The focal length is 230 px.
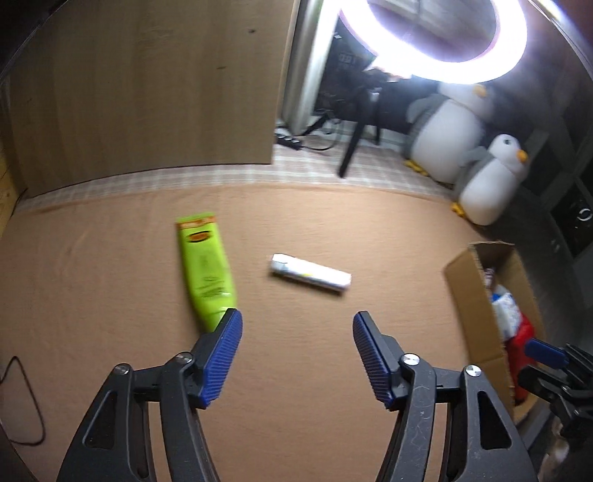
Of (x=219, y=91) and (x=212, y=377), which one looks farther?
(x=219, y=91)

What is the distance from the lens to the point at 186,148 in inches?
11.35

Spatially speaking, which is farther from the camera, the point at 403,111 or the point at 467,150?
the point at 403,111

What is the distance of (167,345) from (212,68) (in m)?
0.330

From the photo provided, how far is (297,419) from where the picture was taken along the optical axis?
0.539 feet

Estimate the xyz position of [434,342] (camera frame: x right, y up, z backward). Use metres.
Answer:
(0.165, -0.108, -0.226)

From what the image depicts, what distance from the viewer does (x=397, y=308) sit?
24.3 centimetres

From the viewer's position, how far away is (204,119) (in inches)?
10.38

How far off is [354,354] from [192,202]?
0.867ft

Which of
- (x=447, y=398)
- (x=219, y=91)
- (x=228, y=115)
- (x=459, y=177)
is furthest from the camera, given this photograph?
(x=459, y=177)

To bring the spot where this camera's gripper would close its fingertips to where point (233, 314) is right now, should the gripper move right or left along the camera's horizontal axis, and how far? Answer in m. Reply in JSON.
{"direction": "left", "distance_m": 0.032}

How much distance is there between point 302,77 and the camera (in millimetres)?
306

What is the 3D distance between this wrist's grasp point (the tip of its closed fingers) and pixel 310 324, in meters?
0.094

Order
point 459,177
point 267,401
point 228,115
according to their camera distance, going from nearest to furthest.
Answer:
point 267,401
point 228,115
point 459,177

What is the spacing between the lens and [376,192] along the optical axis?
34.8 centimetres

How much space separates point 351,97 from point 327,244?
0.859ft

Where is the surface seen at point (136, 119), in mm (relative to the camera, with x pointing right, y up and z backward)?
(-235, 194, -227)

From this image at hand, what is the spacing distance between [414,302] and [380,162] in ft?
0.971

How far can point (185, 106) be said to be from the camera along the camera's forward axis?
0.241 meters

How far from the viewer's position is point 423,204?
365 mm

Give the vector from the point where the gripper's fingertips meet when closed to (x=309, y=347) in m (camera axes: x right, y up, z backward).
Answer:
(0.011, -0.056, -0.074)

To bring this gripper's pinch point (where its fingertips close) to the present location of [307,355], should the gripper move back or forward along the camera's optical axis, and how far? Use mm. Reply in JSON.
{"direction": "forward", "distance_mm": 69}

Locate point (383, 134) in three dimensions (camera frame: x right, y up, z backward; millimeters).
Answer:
(201, 280, -464)

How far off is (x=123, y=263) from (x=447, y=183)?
0.607 meters

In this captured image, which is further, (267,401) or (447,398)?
(267,401)

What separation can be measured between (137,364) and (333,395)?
0.189 m

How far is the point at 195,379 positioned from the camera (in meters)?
0.065
